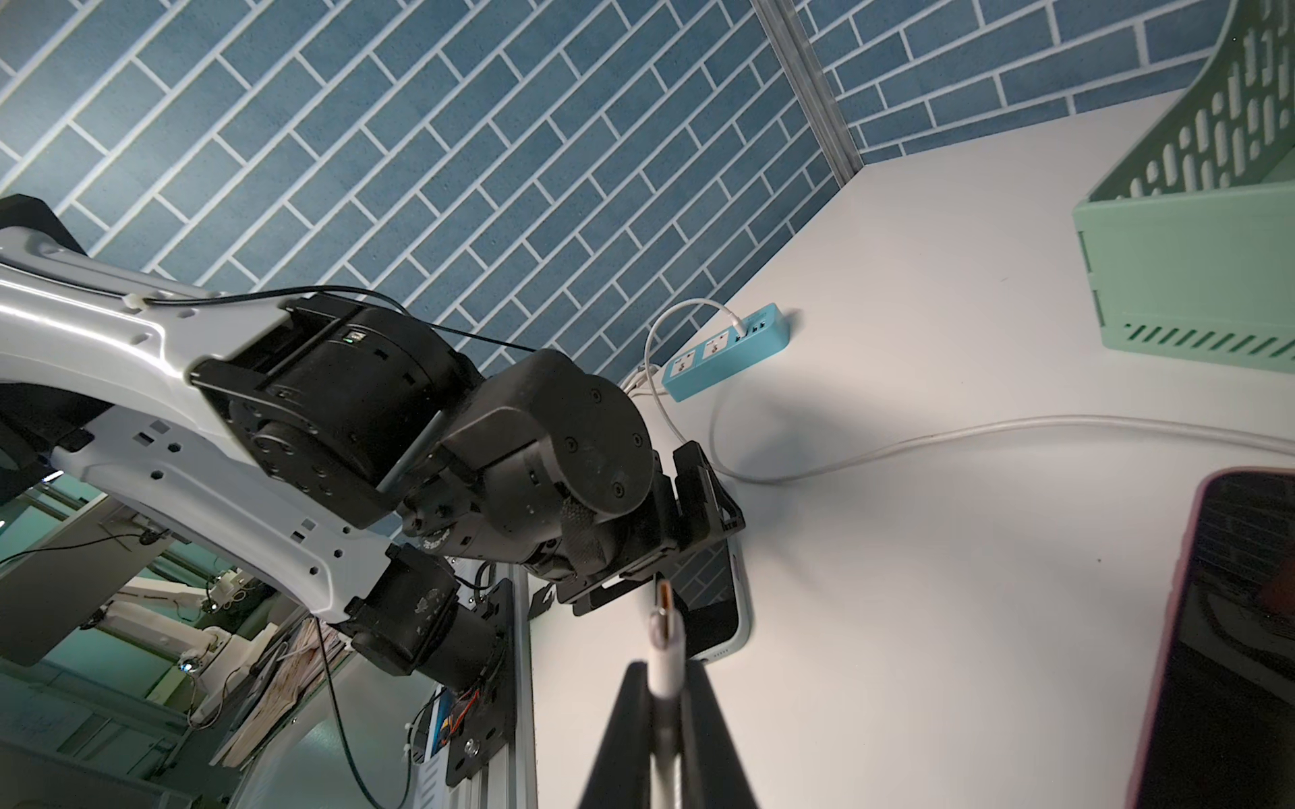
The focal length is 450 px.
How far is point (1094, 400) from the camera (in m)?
0.25
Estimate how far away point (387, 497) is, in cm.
17.6
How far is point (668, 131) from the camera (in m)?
0.65
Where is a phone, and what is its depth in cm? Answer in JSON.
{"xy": [708, 577], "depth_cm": 32.5}
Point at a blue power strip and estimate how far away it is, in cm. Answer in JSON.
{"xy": [726, 355], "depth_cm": 51.2}
